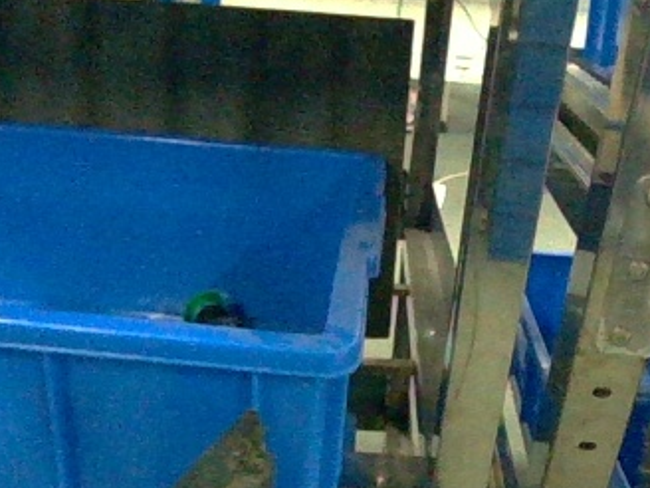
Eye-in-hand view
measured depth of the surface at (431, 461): 55.5 centimeters
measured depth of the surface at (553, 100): 40.9 centimeters
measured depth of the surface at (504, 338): 48.0 centimeters
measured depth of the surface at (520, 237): 44.7 centimeters
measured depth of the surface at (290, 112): 67.8 centimeters
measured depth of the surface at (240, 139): 69.0 centimeters
